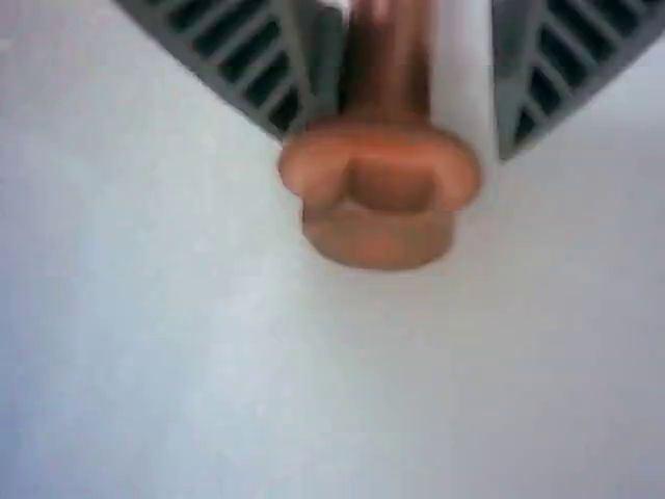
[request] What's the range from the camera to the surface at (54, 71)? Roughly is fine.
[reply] 12cm
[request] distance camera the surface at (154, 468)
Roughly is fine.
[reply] 16cm
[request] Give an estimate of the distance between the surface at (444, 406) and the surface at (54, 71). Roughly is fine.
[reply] 15cm
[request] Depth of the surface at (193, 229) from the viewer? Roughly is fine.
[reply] 14cm
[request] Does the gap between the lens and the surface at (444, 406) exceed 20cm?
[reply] no
